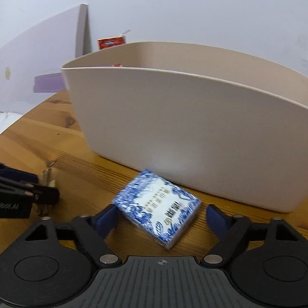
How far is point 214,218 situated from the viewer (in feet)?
0.368

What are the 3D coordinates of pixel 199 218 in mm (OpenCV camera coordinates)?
(41, 58, 149)

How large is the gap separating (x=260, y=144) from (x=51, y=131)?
307mm

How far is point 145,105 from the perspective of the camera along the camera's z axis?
118 millimetres

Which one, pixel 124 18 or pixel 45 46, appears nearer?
pixel 124 18

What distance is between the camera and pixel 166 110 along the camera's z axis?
113mm

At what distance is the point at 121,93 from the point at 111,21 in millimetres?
606

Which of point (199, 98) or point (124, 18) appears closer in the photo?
point (199, 98)

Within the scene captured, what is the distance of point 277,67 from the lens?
198 mm

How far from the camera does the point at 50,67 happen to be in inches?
24.57

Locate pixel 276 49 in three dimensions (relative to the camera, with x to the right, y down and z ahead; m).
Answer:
(0.345, -0.315, 0.356)

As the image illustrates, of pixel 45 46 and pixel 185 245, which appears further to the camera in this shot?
pixel 45 46

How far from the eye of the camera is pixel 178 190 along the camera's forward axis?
14.8 centimetres

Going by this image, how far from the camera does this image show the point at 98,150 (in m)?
0.199

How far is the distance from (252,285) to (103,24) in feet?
2.484

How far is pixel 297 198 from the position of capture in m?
0.113

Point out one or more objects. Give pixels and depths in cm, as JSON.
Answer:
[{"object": "blue-and-white tissue pack", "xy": [158, 207], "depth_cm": 13.7}, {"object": "beige bin", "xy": [199, 132], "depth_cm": 11.4}]

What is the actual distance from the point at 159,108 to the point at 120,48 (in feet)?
0.619
